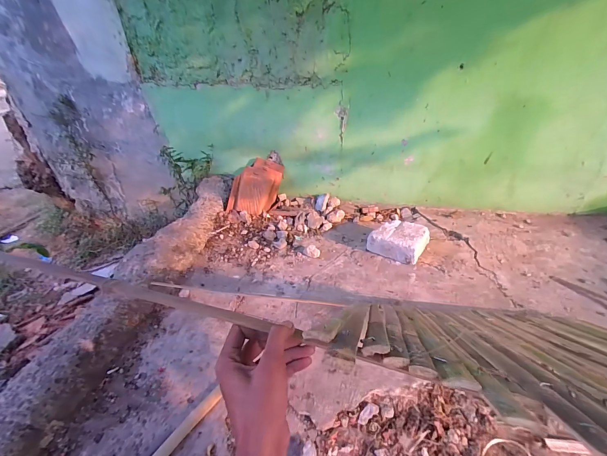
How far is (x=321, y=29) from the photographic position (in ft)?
4.738

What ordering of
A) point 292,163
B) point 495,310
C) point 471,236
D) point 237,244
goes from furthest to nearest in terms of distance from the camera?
point 292,163
point 237,244
point 471,236
point 495,310

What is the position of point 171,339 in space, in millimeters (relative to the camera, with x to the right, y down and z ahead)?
(-509, 430, 1198)

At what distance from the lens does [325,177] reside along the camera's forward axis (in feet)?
5.943

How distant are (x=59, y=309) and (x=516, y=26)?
2.891 m

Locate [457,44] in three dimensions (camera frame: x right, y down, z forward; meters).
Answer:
(0.656, -0.780, 1.322)

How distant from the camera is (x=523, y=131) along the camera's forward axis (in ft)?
4.653

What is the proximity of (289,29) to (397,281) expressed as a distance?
127.2 centimetres

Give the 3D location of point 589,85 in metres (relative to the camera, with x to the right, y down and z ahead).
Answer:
(1.147, -0.570, 1.246)

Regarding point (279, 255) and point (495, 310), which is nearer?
point (495, 310)

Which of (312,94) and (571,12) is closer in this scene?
(571,12)

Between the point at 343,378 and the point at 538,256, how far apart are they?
3.339 feet

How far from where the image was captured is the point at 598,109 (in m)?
1.281

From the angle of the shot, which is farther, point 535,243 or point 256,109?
point 256,109

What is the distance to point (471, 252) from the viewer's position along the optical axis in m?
1.400

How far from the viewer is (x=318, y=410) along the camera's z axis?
0.901 metres

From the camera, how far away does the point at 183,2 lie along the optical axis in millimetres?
1595

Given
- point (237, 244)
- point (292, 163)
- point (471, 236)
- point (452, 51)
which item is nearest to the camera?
point (452, 51)

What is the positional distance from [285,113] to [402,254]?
38.25 inches

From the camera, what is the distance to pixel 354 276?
4.512 feet

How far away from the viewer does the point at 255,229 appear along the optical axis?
1.736 m

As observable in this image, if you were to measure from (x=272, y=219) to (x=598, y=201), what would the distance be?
1598mm

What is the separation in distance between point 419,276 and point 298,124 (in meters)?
1.006
